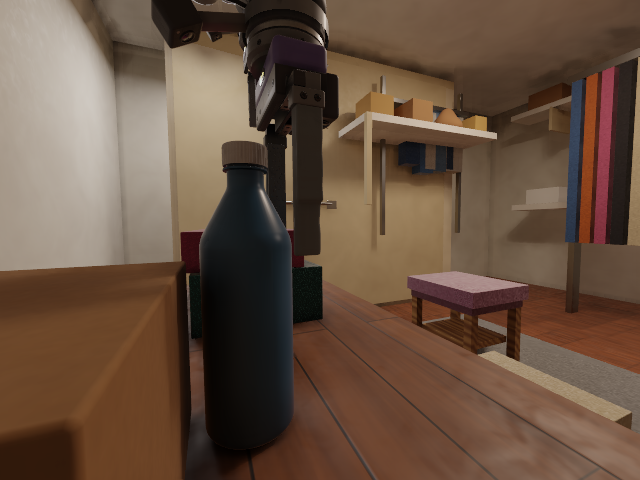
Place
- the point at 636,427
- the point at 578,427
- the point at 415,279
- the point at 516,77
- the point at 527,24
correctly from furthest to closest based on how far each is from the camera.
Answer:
the point at 516,77 > the point at 527,24 > the point at 415,279 > the point at 636,427 > the point at 578,427

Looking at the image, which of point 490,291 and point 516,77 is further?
point 516,77

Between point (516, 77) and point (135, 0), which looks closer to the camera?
point (135, 0)

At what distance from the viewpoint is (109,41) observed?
7.926 ft

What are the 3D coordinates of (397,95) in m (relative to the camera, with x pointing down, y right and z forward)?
(-1.507, 0.808, 2.831)

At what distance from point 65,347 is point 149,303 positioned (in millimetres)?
37

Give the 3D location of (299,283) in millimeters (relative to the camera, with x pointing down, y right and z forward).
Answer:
(70, -33, 435)

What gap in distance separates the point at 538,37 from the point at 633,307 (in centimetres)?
287.1

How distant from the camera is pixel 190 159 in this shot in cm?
213.9

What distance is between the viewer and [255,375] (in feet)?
0.616

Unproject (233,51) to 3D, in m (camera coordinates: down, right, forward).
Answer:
(-1.539, -0.706, 2.216)

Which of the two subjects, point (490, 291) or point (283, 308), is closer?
point (283, 308)

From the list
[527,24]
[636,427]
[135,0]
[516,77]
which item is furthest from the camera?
[516,77]

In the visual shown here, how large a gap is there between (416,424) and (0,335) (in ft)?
0.812

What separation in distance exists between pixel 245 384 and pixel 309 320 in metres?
0.262

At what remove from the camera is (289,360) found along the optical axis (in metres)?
0.210

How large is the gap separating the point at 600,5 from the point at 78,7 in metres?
3.873

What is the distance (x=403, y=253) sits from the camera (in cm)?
296.6

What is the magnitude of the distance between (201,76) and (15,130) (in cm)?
130.8

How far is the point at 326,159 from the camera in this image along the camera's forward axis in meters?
2.570

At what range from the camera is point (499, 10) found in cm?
218.6

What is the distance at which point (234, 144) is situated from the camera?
0.638ft

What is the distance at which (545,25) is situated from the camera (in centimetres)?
235.8
